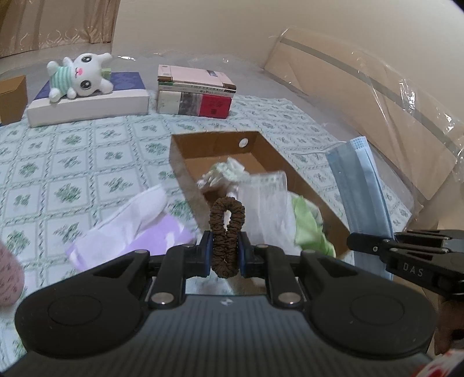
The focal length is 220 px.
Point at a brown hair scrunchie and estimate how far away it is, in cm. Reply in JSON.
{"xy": [224, 266], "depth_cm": 13.9}
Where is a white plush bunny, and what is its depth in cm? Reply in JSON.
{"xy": [79, 76], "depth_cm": 39.9}
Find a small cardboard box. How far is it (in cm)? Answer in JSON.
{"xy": [194, 153], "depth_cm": 45.1}
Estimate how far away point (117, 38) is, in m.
0.975
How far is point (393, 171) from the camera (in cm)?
86.9
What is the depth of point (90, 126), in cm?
45.0
